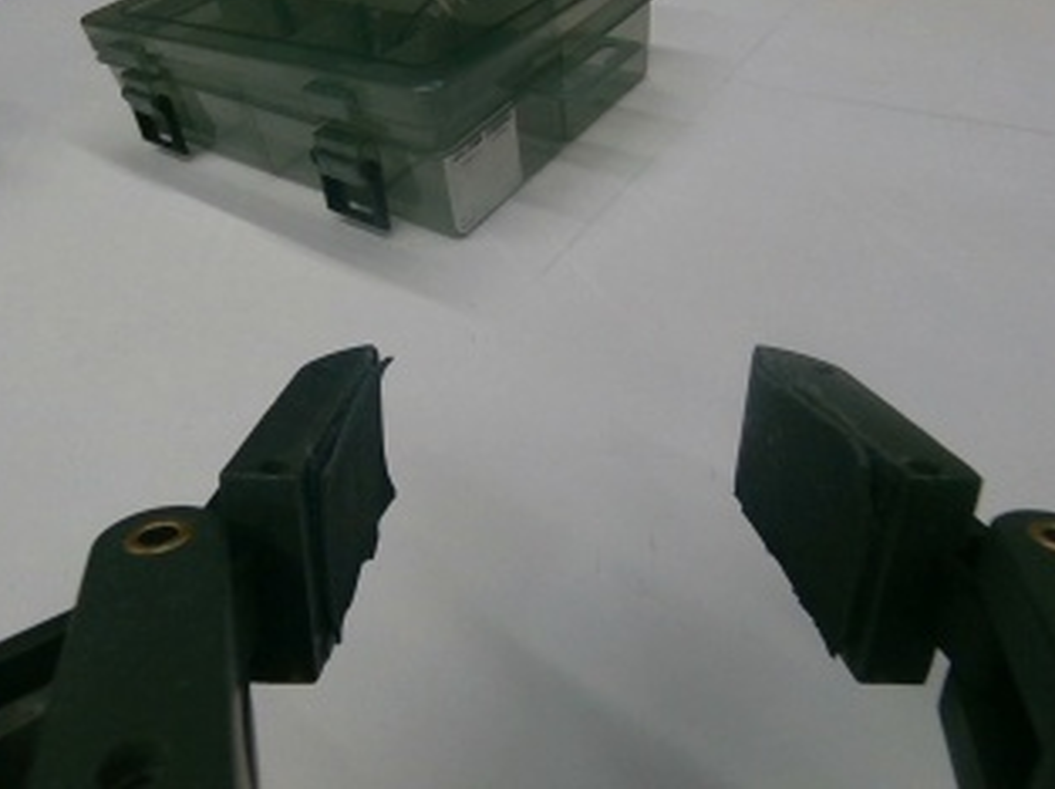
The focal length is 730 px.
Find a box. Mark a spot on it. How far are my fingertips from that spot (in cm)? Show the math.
Where the fingertips would meet: at (561, 440), depth ~ 11.2 cm
Box: at (382, 82), depth ~ 20.8 cm
Forward = object depth - fingertip depth = 20.8 - 11.2 = 9.6 cm
Right of the fingertips ~ -4.3 cm
Down from the fingertips ~ -9.5 cm
Straight-line distance = sqrt(forward**2 + right**2 + down**2) = sqrt(9.6**2 + (-4.3)**2 + (-9.5)**2) = 14.2 cm
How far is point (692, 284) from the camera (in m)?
0.212
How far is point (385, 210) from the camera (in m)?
0.239
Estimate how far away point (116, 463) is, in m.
0.196
